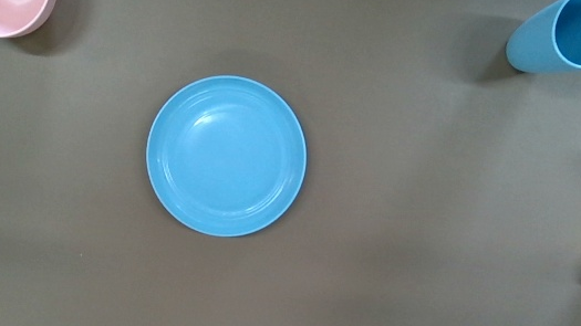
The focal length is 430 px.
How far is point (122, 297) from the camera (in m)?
0.601
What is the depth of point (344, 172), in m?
0.554
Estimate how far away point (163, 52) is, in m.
0.534
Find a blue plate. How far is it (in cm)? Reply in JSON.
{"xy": [225, 154], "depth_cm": 55.0}
